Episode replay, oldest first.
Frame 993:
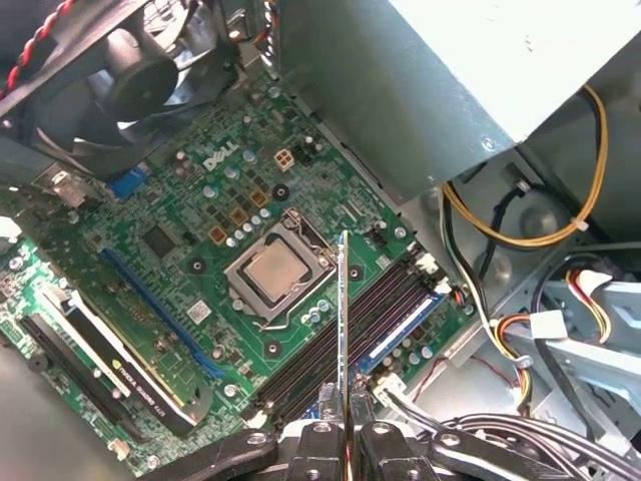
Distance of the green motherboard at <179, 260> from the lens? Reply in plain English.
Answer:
In camera coordinates, the green motherboard at <179, 260> has a depth of 266 millimeters.
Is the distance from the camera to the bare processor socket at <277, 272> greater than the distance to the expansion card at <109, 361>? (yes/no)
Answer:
yes
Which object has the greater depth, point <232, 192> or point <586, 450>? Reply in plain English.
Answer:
Between point <232, 192> and point <586, 450>, the object deeper in the scene is point <232, 192>.
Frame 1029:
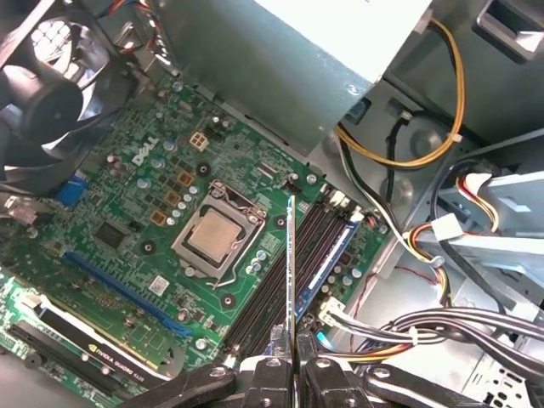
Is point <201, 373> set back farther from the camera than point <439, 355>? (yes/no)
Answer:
no
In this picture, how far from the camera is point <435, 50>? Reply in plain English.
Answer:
In this image, the depth of point <435, 50> is roughly 234 millimeters.
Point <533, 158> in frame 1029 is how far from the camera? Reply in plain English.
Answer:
Point <533, 158> in frame 1029 lies at roughly 204 millimeters from the camera.
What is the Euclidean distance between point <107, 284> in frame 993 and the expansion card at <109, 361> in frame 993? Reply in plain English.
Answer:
A straight line from point <107, 284> in frame 993 to the expansion card at <109, 361> in frame 993 would be 48 millimeters long.
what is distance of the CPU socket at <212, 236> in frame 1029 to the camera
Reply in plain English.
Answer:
Relative to the camera, the CPU socket at <212, 236> in frame 1029 sits at a depth of 263 millimeters.
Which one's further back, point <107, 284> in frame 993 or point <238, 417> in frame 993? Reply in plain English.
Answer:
Comparing how far point <107, 284> in frame 993 and point <238, 417> in frame 993 are from the camera, the farther is point <238, 417> in frame 993.
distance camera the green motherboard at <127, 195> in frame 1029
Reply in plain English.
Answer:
Seen from the camera, the green motherboard at <127, 195> in frame 1029 lies at a depth of 265 millimeters.
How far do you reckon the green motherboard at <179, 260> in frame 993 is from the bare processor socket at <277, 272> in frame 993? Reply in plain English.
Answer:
The 3D distance between the green motherboard at <179, 260> in frame 993 and the bare processor socket at <277, 272> in frame 993 comes to 67 millimeters.
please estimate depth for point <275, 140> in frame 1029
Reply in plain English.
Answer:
Measured from the camera, point <275, 140> in frame 1029 is 285 millimeters away.
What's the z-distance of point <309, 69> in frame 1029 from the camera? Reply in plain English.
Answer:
The estimated depth of point <309, 69> in frame 1029 from the camera is 158 millimeters.
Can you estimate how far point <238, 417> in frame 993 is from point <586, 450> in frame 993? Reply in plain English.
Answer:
The straight-line distance between point <586, 450> in frame 993 and point <238, 417> in frame 993 is 202 millimeters.
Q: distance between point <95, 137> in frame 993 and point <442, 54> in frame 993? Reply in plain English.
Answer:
Going straight from point <95, 137> in frame 993 to point <442, 54> in frame 993 covers 157 millimeters.
